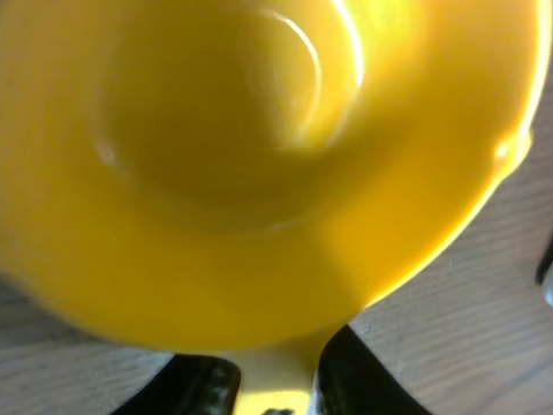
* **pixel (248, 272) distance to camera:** 70 mm
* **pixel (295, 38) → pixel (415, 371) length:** 131 mm
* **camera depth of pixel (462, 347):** 148 mm
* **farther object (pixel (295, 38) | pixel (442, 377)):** pixel (442, 377)
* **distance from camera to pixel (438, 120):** 71 mm
